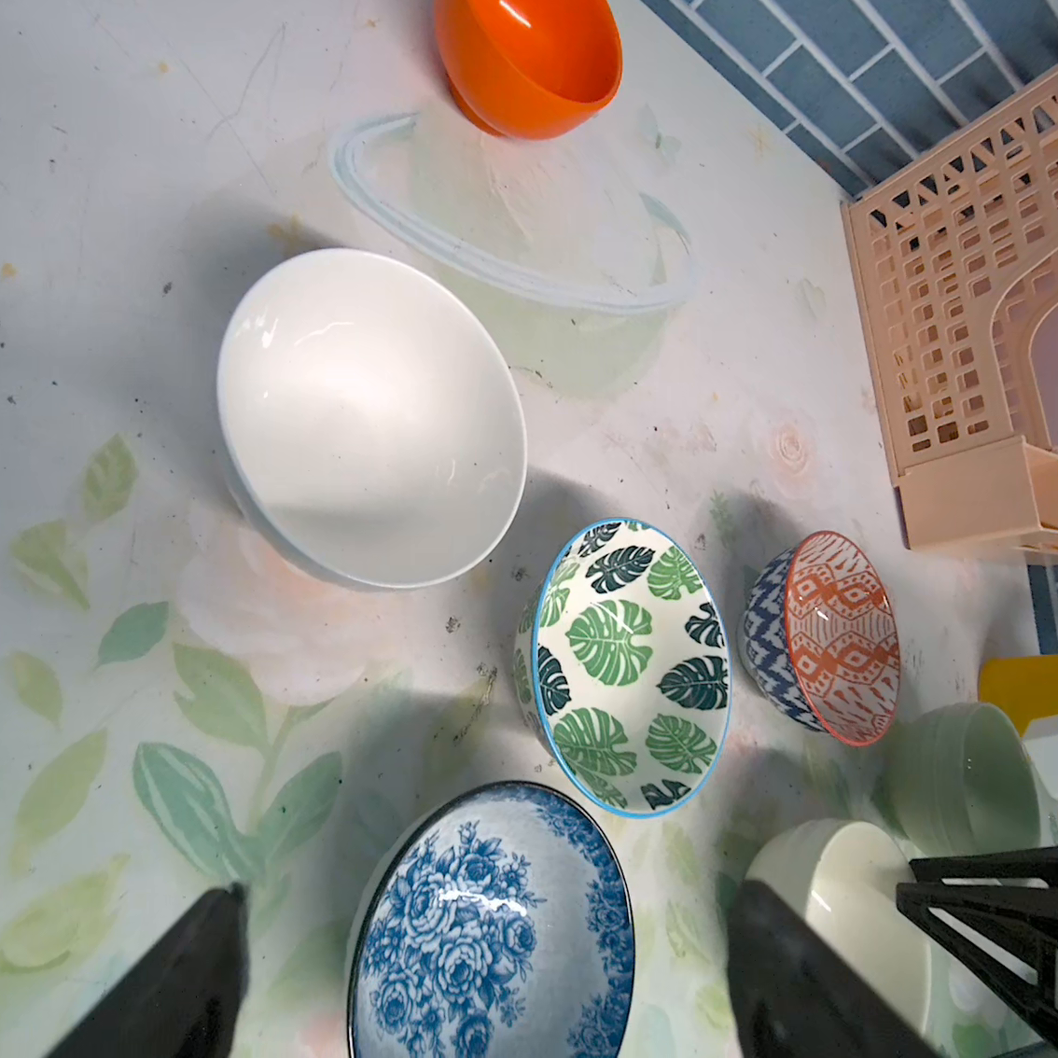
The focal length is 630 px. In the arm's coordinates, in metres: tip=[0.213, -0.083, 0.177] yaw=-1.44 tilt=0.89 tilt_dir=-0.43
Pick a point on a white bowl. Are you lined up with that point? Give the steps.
White bowl: pixel (375, 412)
Where the gripper would land, going straight down: (236, 782)
Offset right in the image: about 0.041 m
Offset up in the image: about 0.140 m
Image right, in the arm's axes = (cos(yaw), sin(yaw)) = (cos(-1.44), sin(-1.44)) = (0.130, -0.991)
Image up, in the arm's axes = (-sin(yaw), cos(yaw)) = (0.991, 0.130)
Move = offset right * image right + offset up * image up = 0.041 * (0.130, -0.991) + 0.140 * (0.991, 0.130) = (0.144, -0.022) m
Goal = tip + move = (0.213, -0.083) + (0.144, -0.022) = (0.357, -0.105) m
Distance to move = sqrt(0.144^2 + (-0.022)^2) = 0.146 m
Lined up (within 0.02 m)? 0.146 >= 0.02, so no
